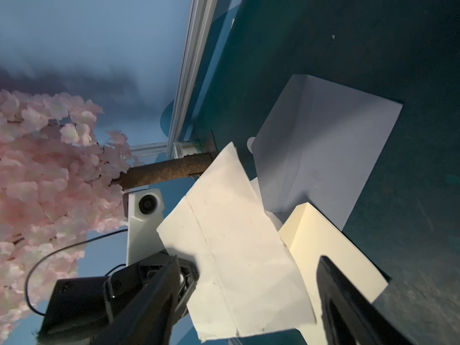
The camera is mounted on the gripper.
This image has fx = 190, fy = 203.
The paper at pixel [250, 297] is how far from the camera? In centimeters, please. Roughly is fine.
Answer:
15cm
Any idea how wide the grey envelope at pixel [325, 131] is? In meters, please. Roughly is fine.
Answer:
0.14m
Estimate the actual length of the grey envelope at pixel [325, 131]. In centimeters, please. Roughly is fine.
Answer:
21cm
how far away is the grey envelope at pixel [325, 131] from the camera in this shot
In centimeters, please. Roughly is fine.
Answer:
23cm
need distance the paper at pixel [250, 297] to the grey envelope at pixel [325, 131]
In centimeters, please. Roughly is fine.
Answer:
18cm
